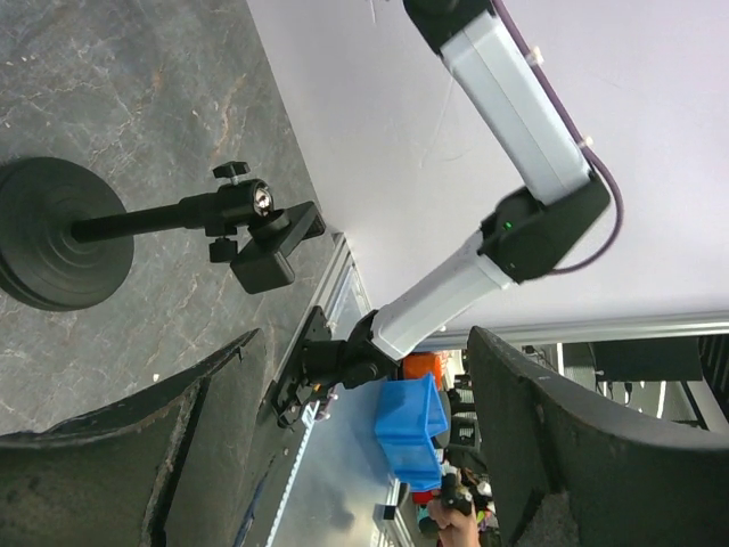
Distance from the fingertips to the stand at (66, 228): 0.276 m.
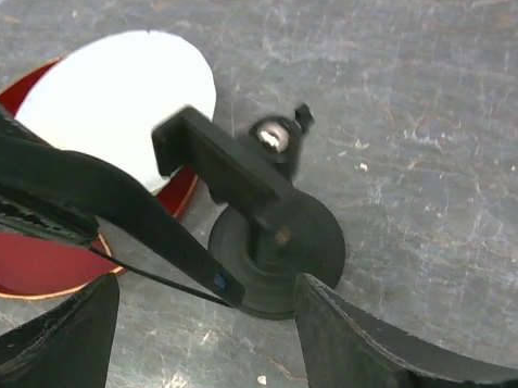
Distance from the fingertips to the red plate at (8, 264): 0.337 m.
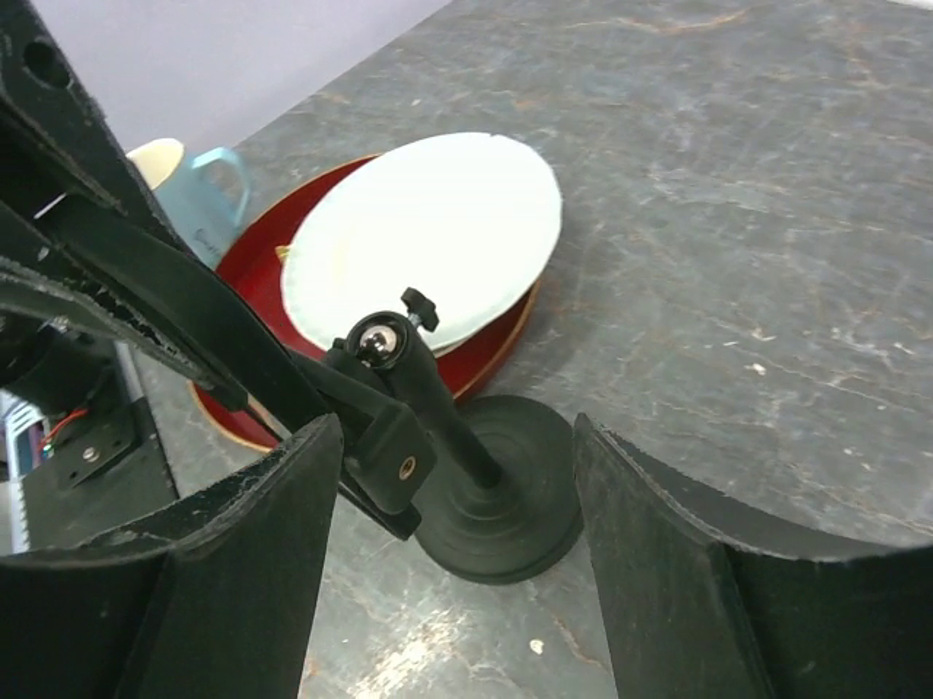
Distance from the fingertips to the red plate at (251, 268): 0.435 m.
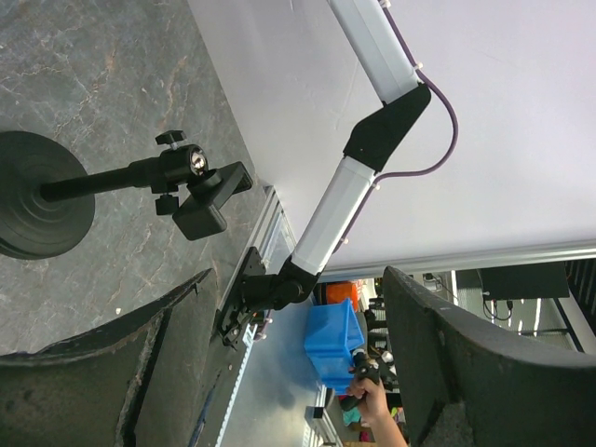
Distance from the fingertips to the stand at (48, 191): 0.272 m.
